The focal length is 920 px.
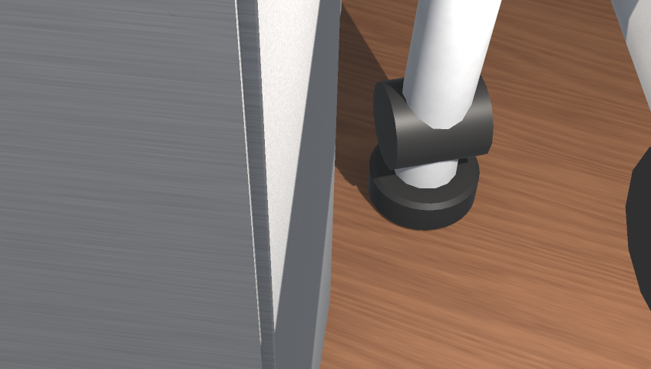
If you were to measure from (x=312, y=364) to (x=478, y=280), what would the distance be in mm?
208

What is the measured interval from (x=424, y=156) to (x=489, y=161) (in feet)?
0.449

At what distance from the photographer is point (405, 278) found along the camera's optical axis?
76.8 cm

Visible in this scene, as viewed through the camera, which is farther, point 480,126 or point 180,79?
point 480,126

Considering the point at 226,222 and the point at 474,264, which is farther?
the point at 474,264

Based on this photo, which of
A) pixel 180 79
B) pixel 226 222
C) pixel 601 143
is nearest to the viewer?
pixel 180 79

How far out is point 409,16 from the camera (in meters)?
0.988

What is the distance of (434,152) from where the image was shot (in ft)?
2.415

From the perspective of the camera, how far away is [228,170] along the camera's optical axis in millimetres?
289

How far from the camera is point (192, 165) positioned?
0.950 ft

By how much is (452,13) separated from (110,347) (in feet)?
1.131

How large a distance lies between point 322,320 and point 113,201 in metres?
0.384

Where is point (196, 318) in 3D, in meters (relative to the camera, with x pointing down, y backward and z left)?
(0.052, -0.359, 0.050)

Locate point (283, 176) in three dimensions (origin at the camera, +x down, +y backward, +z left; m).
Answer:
(-0.003, -0.341, 0.015)

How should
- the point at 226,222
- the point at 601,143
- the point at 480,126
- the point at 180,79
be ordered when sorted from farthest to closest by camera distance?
the point at 601,143
the point at 480,126
the point at 226,222
the point at 180,79

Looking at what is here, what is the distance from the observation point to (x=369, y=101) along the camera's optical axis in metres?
0.903

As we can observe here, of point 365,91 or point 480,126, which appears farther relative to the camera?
point 365,91

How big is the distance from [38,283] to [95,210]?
5.9 cm

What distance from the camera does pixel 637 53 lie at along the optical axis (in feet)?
1.132

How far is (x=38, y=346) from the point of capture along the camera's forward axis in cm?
39.3

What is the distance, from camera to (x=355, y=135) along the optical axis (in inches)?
34.36

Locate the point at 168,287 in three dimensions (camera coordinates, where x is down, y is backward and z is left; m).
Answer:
(0.039, -0.345, 0.059)

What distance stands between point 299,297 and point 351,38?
542mm
